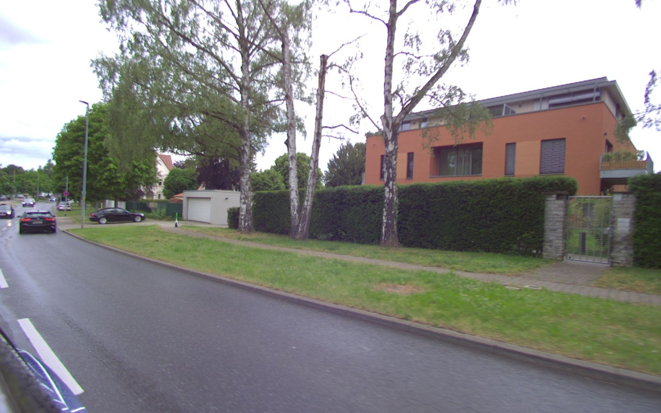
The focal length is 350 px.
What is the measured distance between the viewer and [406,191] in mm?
14994

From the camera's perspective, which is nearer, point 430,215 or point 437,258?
point 437,258

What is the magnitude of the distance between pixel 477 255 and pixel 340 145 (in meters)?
7.90

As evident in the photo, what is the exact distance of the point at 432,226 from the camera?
13.7 meters

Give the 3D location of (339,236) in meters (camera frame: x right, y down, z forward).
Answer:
(0.44, 1.47, 17.67)

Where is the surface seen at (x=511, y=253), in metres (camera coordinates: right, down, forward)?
(6.10, 1.53, 11.82)

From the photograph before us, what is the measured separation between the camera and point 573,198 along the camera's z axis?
11.2 metres

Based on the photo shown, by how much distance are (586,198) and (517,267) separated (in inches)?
157

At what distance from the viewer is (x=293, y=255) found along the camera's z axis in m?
10.3

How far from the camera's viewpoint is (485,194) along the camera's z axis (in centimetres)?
1245

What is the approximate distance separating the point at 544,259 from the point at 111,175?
33.9 meters

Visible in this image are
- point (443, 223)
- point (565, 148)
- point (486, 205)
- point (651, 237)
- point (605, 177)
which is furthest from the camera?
point (565, 148)

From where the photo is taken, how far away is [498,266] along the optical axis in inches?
354

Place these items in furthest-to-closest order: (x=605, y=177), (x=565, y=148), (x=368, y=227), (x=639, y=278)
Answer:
(x=565, y=148), (x=605, y=177), (x=368, y=227), (x=639, y=278)

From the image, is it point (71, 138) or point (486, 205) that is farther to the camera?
point (71, 138)

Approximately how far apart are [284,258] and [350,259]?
76.8 inches

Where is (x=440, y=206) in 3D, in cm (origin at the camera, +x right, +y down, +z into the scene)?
(424, -2, 1345)

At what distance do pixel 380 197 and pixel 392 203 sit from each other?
2727 mm

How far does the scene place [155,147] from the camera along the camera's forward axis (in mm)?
20143

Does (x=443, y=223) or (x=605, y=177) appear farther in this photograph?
(x=605, y=177)

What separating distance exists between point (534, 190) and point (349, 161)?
54519 mm

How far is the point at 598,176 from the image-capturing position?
20490 millimetres

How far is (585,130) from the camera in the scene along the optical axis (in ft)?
68.8
